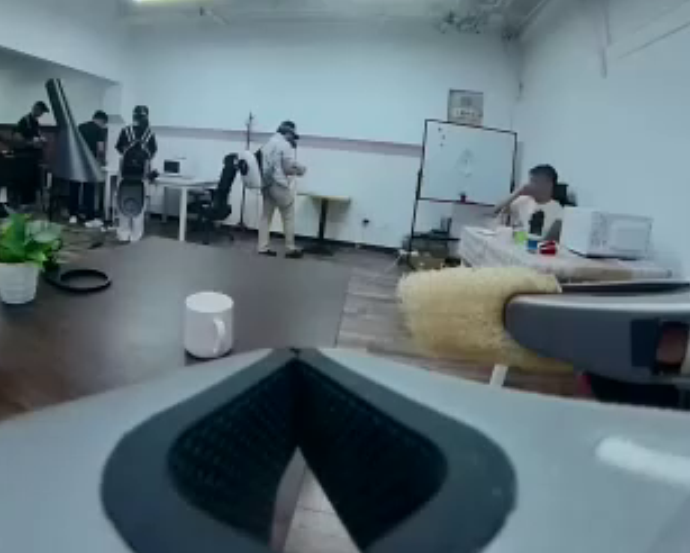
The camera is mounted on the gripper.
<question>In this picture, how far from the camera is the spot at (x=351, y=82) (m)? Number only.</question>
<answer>3.79</answer>
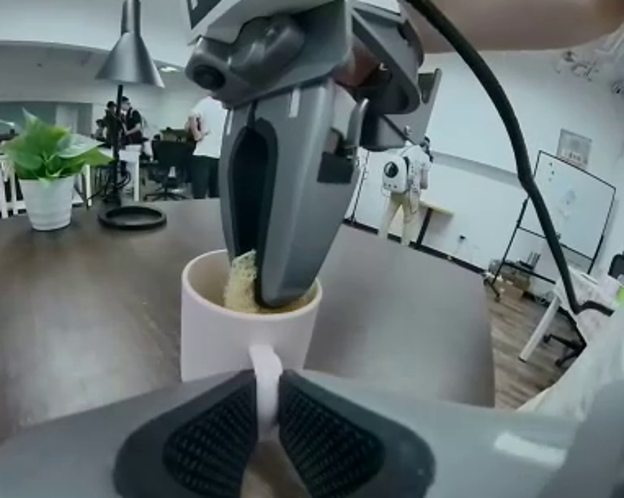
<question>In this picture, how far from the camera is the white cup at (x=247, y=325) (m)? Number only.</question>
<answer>0.11</answer>
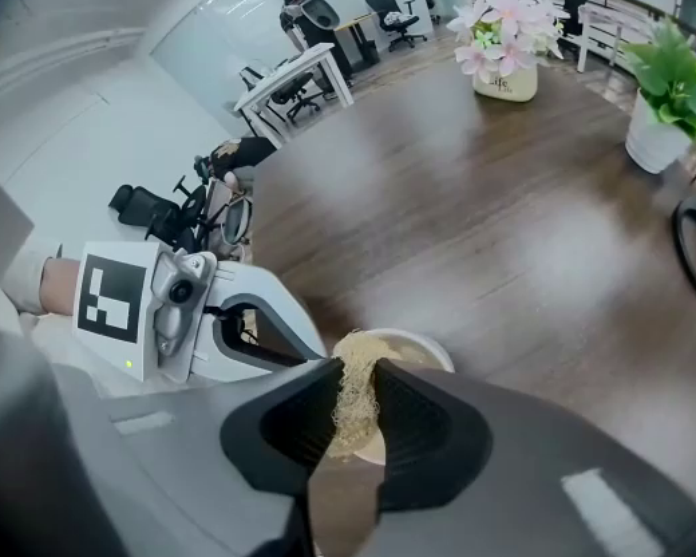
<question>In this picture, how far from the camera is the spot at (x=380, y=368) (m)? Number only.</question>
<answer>0.10</answer>
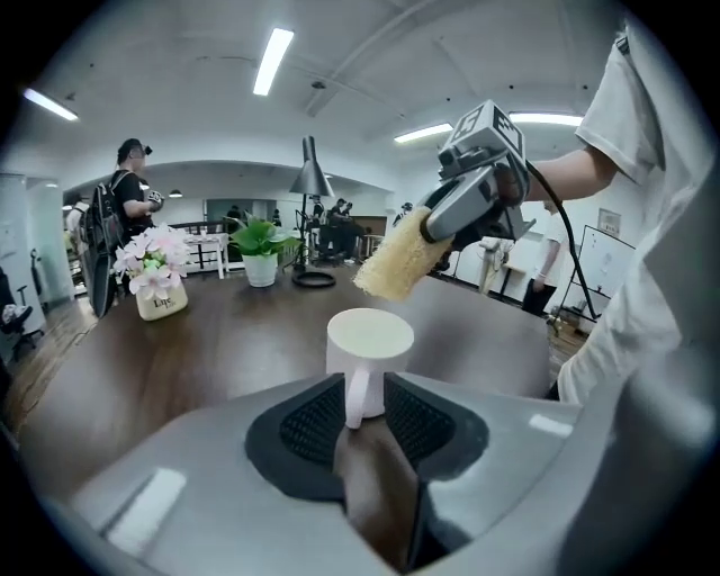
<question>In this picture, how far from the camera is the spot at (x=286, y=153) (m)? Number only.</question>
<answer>2.70</answer>
